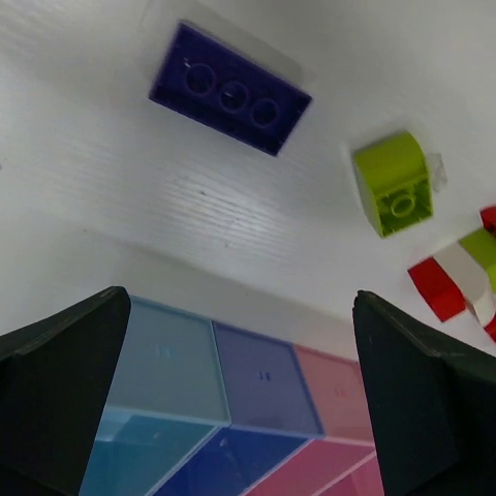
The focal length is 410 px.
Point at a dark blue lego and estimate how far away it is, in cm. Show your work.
Position in the image: (212, 85)
Endpoints: (165, 60), (297, 122)
Size in the image = √((297 - 165)² + (122 - 60)²) = 146 px
True size ≈ 6.4 cm
Depth = focal length · true size / size in the image = 410 · 6.4 / 146 = 18.0 cm
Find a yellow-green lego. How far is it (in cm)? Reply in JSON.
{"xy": [391, 167], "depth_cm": 20.5}
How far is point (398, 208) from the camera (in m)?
0.222
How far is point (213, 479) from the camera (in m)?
0.339
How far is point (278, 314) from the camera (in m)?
0.289
